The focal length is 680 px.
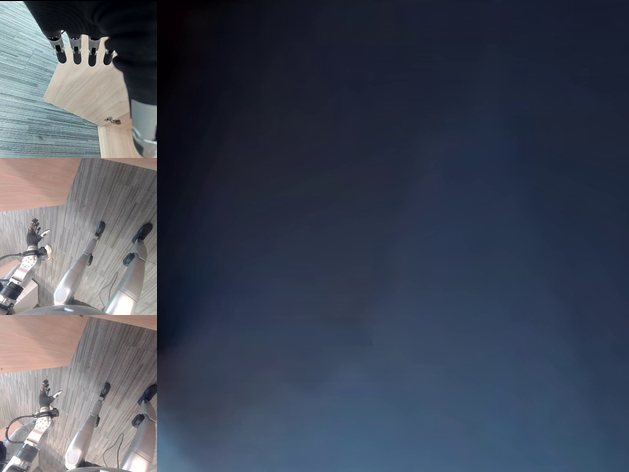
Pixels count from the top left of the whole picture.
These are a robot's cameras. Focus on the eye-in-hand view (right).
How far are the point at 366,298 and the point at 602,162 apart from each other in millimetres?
28

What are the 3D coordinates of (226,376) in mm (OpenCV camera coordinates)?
(-23, 19, 90)

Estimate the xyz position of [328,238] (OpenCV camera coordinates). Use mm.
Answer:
(-6, 0, 66)

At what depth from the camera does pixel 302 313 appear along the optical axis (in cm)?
7.4

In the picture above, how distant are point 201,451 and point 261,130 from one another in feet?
0.206

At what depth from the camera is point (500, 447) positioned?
6.4cm

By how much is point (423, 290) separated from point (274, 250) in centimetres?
1.9

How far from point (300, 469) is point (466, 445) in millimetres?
31

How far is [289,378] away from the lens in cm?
8.1

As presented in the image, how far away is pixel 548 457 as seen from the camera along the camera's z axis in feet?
0.200

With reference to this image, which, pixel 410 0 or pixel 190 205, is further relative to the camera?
pixel 190 205

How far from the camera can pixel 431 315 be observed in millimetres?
62

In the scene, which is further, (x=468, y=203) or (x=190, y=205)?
(x=190, y=205)

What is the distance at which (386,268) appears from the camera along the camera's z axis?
0.063 m

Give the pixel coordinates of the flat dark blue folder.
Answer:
(612, 331)

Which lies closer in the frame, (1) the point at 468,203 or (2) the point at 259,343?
(1) the point at 468,203

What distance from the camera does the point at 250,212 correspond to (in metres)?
0.072

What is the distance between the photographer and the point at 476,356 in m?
0.061
